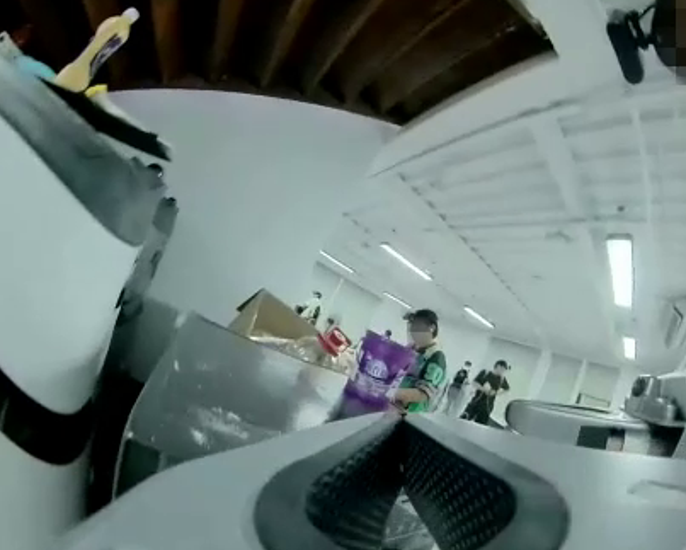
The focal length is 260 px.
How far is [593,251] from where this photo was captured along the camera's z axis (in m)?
1.61

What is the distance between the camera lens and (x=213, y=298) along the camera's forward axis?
1.46 metres

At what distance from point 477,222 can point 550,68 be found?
6.277 ft

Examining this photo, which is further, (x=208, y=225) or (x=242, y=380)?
(x=208, y=225)

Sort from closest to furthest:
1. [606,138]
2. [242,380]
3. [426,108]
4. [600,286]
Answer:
[242,380], [606,138], [426,108], [600,286]

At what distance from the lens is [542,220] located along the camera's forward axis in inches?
73.85

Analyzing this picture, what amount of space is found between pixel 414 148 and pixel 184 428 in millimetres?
2091

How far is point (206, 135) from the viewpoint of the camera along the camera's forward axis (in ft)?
4.36

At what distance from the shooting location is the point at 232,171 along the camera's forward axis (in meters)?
1.42

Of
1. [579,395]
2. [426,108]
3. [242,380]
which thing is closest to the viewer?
[242,380]

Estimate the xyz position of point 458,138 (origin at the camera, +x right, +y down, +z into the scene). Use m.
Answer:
(0.740, -0.936, 1.502)

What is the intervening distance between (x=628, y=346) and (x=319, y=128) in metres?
4.83

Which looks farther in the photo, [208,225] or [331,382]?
[208,225]

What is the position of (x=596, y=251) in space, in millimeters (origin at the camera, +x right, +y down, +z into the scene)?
(2225, -251, 1603)

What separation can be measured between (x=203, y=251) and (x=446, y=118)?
1.65 m

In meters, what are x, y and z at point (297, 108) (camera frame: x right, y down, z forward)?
(-0.327, -1.061, 1.520)

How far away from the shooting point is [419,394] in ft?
5.06

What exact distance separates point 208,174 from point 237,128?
1.037 ft

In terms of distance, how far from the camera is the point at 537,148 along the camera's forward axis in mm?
1351

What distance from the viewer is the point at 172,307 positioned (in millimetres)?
1353

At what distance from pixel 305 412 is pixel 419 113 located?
2018 millimetres

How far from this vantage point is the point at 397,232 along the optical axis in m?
3.83

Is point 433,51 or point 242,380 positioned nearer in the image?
point 242,380
